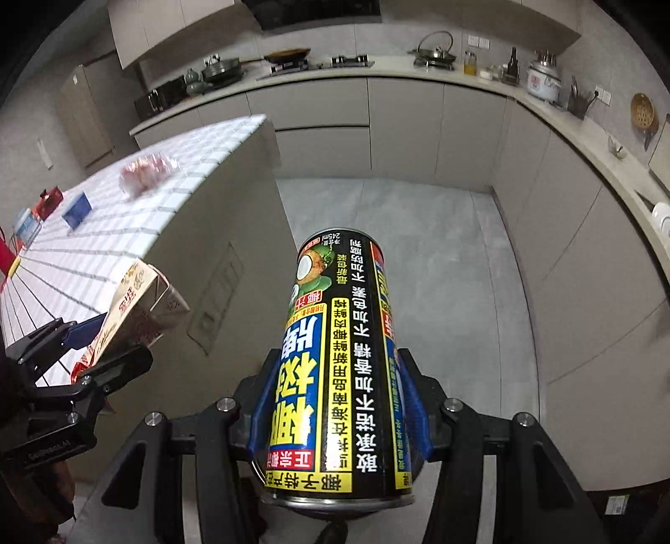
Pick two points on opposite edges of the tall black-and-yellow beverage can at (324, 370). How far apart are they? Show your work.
Real size ≈ 4.5 cm
Endpoints: (278, 372), (398, 368)
Size in pixels = √((398 − 278)² + (372 − 368)²) = 120 px
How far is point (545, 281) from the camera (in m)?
0.856
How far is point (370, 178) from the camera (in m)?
1.687
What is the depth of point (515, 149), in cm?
101.4
